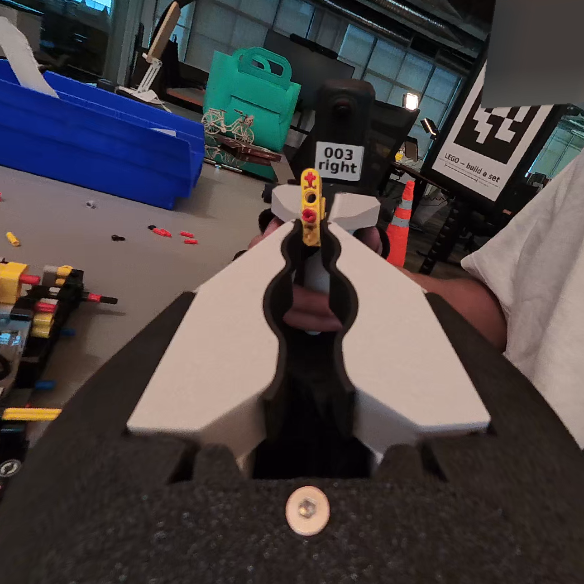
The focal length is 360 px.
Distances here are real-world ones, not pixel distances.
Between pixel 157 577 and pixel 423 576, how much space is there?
0.104 feet

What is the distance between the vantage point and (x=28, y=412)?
6.55 inches

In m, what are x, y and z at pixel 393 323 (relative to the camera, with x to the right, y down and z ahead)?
(0.024, 0.007, 0.085)

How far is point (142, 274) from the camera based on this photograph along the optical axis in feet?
1.168

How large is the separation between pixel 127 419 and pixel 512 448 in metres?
0.067

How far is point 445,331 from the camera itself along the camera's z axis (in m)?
0.083

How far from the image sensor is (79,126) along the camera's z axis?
439mm

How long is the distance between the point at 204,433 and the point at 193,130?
2.201 ft

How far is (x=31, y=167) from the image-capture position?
0.465m

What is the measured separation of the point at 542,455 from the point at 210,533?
0.052 meters

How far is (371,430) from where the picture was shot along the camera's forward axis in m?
0.073

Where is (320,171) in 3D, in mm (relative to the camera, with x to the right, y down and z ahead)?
(26, -104, 300)

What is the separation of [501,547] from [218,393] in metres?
0.049

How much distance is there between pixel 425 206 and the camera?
4.333 meters

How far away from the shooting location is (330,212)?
17.2cm

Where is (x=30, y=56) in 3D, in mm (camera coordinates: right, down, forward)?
(-281, -258, 392)

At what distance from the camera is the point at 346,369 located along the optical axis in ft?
0.246
